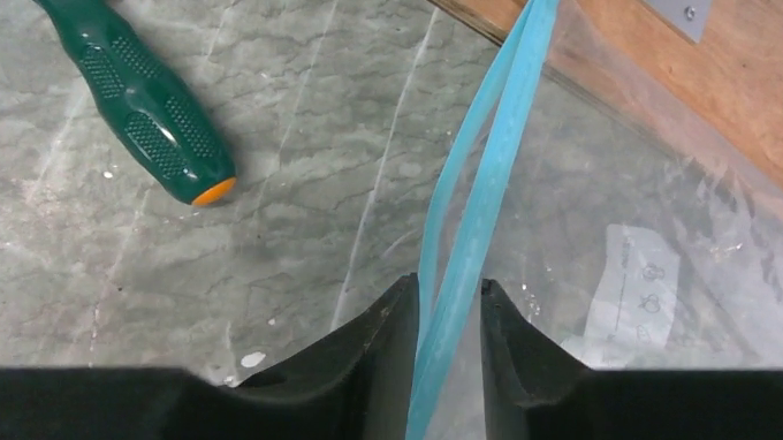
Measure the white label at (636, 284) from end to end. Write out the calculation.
Physical span ~ 6.4 cm
Edge pixels: (625, 341), (648, 229)
Apparent span = sqrt((648 - 625)**2 + (341 - 229)**2) = 114 px
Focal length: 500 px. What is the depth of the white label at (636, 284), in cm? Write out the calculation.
Distance = focal length * physical span / apparent span = 500 * 6.4 / 114 = 28.1 cm
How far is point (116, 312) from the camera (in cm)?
17.0
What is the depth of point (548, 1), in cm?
22.1
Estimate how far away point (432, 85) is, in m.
0.222
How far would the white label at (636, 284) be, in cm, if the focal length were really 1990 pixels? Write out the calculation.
Distance = focal length * physical span / apparent span = 1990 * 6.4 / 114 = 111.7 cm
